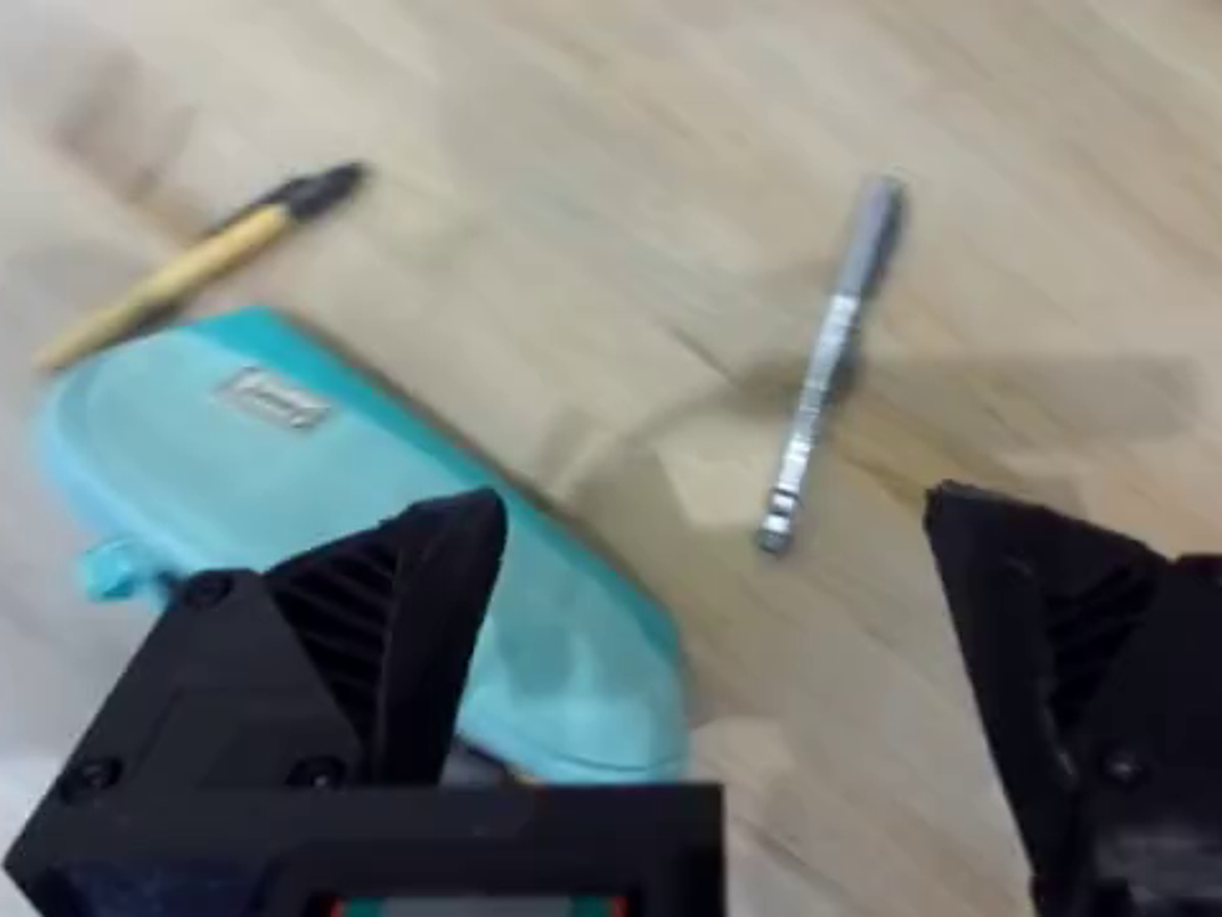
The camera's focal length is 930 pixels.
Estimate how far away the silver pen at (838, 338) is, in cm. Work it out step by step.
True size ≈ 14.3 cm
Edge pixels: (772, 550), (890, 176)
Size in pixels = √((890 − 772)² + (550 − 176)²) = 392 px
Depth = focal length × true size ÷ size in pixels = 930 × 14.3 ÷ 392 = 33.9 cm
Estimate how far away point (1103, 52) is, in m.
0.338
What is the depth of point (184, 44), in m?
0.358
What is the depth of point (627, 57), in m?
0.348
